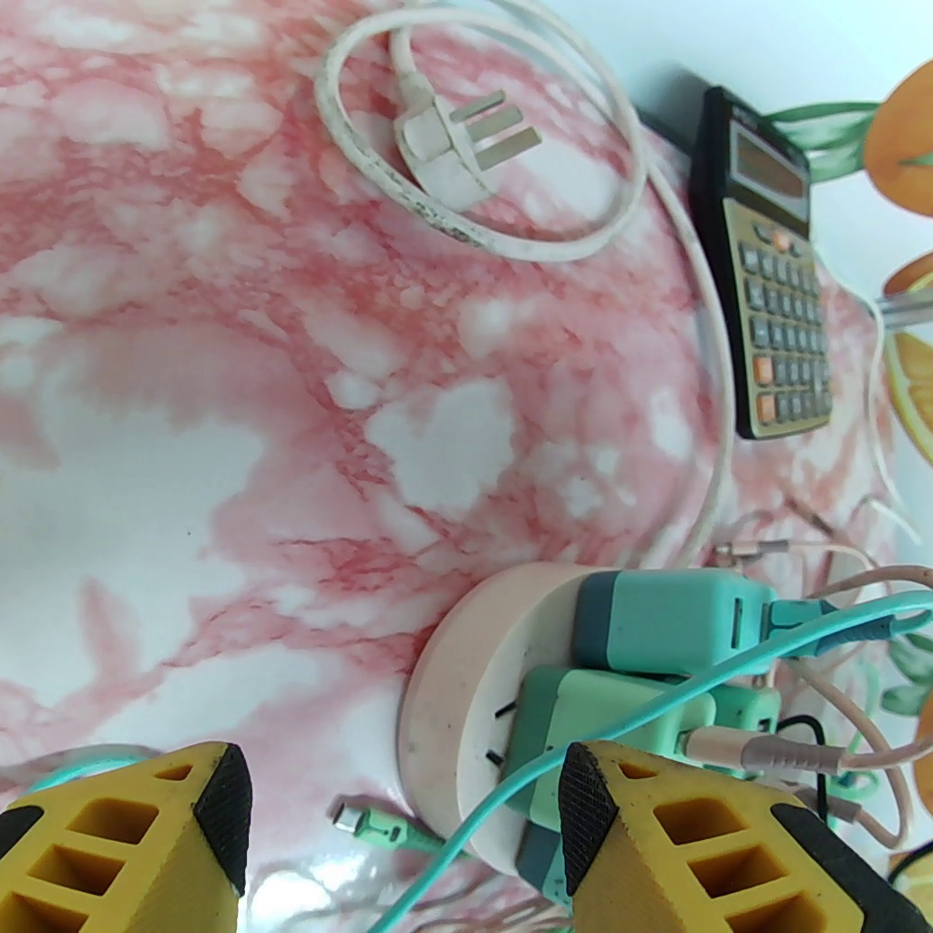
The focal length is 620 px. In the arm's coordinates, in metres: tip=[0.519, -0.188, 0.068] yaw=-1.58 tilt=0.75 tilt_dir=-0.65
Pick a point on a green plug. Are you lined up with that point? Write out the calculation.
Green plug: at (601, 719)
Where the gripper would land if lowered straight down: (248, 677)
Gap right in the image ≈ 0.067 m
Gap up in the image ≈ -0.010 m
Image right, in the arm's axes = (cos(yaw), sin(yaw)) = (cos(-1.58), sin(-1.58)) = (-0.009, -1.000)
Image up, in the arm's axes = (-sin(yaw), cos(yaw)) = (1.000, -0.009)
Move = gap right * image right + gap up * image up = 0.067 * (-0.009, -1.000) + (-0.010) * (1.000, -0.009) = (-0.011, -0.067) m
Target = tip + move = (0.519, -0.188) + (-0.011, -0.067) = (0.508, -0.255) m
Distance to move = sqrt((-0.011)^2 + (-0.067)^2) = 0.068 m
Lined up (within 0.02 m)? 0.068 >= 0.02, so no
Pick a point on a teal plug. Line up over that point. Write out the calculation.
Teal plug: at (657, 621)
Where the gripper would land if lowered straight down: (248, 677)
Gap right in the image ≈ 0.081 m
Gap up in the image ≈ 0.013 m
Image right, in the arm's axes = (cos(yaw), sin(yaw)) = (cos(-1.58), sin(-1.58)) = (-0.009, -1.000)
Image up, in the arm's axes = (-sin(yaw), cos(yaw)) = (1.000, -0.009)
Move = gap right * image right + gap up * image up = 0.081 * (-0.009, -1.000) + 0.013 * (1.000, -0.009) = (0.012, -0.081) m
Target = tip + move = (0.519, -0.188) + (0.012, -0.081) = (0.531, -0.269) m
Distance to move = sqrt(0.012^2 + (-0.081)^2) = 0.082 m
Lined up before moving (within 0.02 m)? 0.082 >= 0.02, so no
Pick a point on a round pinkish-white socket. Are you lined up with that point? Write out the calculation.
Round pinkish-white socket: at (442, 701)
Where the gripper would land if lowered straight down: (248, 677)
Gap right in the image ≈ 0.047 m
Gap up in the image ≈ -0.009 m
Image right, in the arm's axes = (cos(yaw), sin(yaw)) = (cos(-1.58), sin(-1.58)) = (-0.009, -1.000)
Image up, in the arm's axes = (-sin(yaw), cos(yaw)) = (1.000, -0.009)
Move = gap right * image right + gap up * image up = 0.047 * (-0.009, -1.000) + (-0.009) * (1.000, -0.009) = (-0.009, -0.047) m
Target = tip + move = (0.519, -0.188) + (-0.009, -0.047) = (0.510, -0.235) m
Distance to move = sqrt((-0.009)^2 + (-0.047)^2) = 0.048 m
Lined up (within 0.02 m)? 0.048 >= 0.02, so no
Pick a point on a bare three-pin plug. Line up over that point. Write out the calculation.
Bare three-pin plug: at (463, 136)
Where the gripper would land if lowered straight down: (248, 677)
Gap right in the image ≈ 0.048 m
Gap up in the image ≈ 0.147 m
Image right, in the arm's axes = (cos(yaw), sin(yaw)) = (cos(-1.58), sin(-1.58)) = (-0.009, -1.000)
Image up, in the arm's axes = (-sin(yaw), cos(yaw)) = (1.000, -0.009)
Move = gap right * image right + gap up * image up = 0.048 * (-0.009, -1.000) + 0.147 * (1.000, -0.009) = (0.147, -0.049) m
Target = tip + move = (0.519, -0.188) + (0.147, -0.049) = (0.666, -0.237) m
Distance to move = sqrt(0.147^2 + (-0.049)^2) = 0.155 m
Lined up before moving (within 0.02 m)? 0.155 >= 0.02, so no
